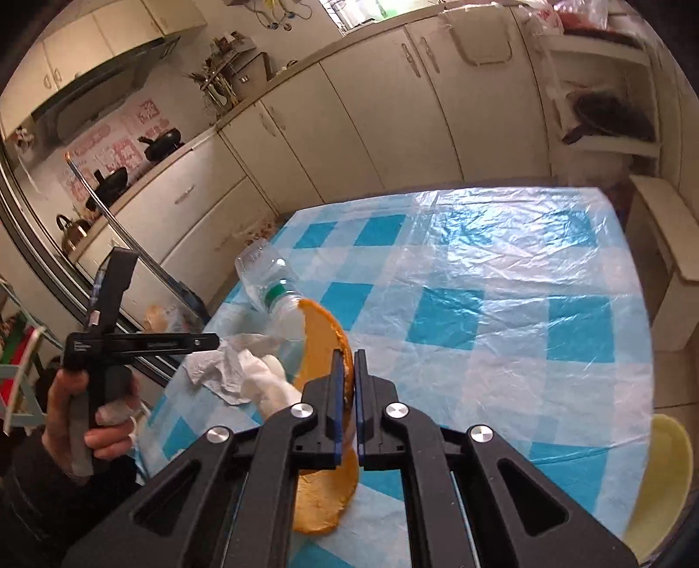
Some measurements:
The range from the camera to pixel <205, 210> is 117.4 cm.
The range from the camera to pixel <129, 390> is 17.2 cm.
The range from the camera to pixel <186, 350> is 20.5 cm.
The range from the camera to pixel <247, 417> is 22.1 cm.
